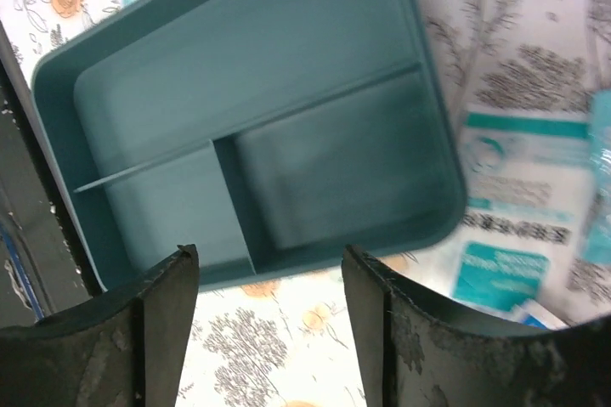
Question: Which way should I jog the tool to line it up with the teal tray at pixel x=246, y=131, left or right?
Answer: Should be left.

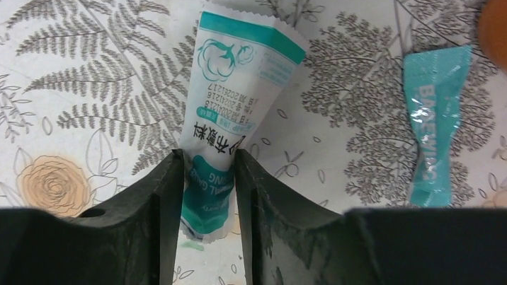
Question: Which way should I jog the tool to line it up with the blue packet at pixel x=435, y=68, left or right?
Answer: Should be right.

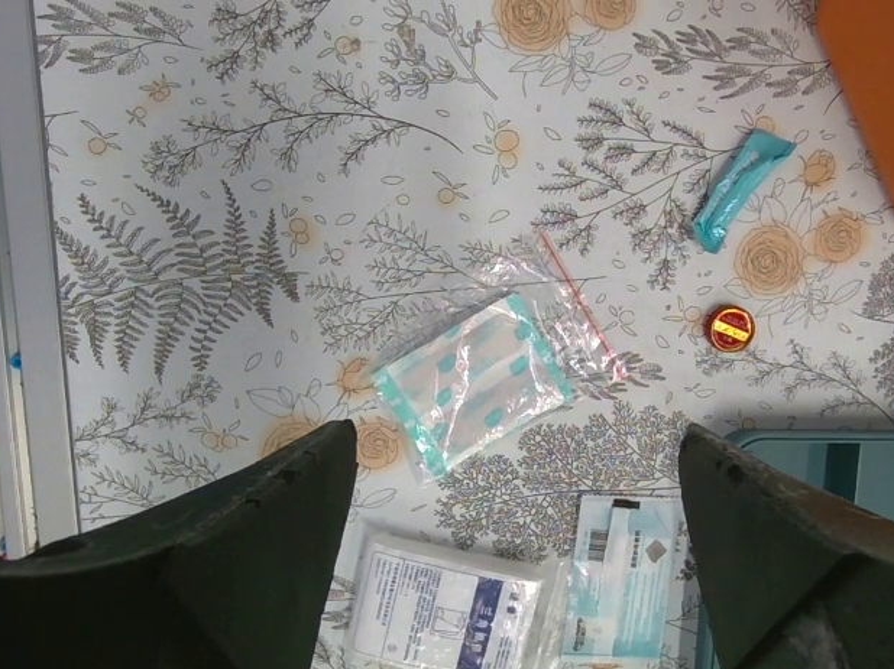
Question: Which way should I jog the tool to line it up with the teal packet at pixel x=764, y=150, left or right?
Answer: Should be right.

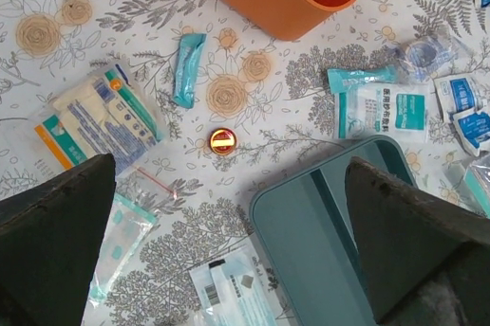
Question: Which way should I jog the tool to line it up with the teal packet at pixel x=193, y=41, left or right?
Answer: Should be left.

